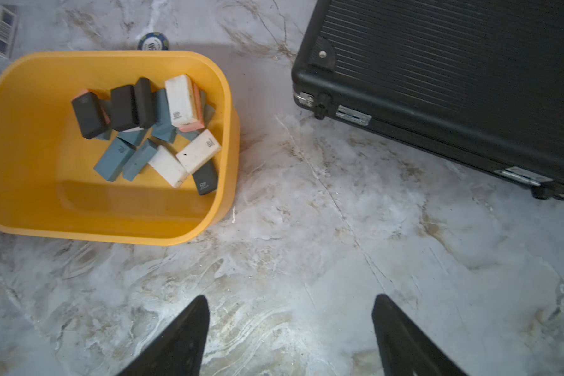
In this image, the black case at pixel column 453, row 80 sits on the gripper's right.
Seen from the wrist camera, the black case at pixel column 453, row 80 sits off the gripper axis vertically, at 3 inches up.
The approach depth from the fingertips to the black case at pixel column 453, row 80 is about 5 inches.
